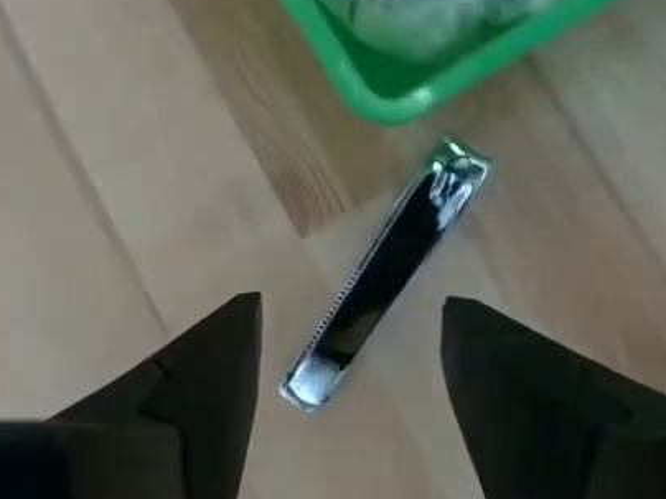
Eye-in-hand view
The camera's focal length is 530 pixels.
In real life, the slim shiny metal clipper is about 8.2 cm long.
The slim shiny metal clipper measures 1.3 cm across.
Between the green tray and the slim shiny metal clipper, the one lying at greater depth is the slim shiny metal clipper.
